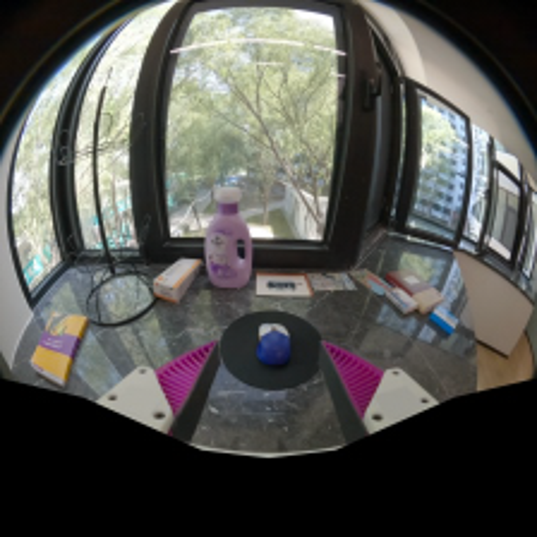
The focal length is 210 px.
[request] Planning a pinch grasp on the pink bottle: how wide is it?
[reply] 104 mm
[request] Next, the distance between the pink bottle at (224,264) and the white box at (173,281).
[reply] 141 mm
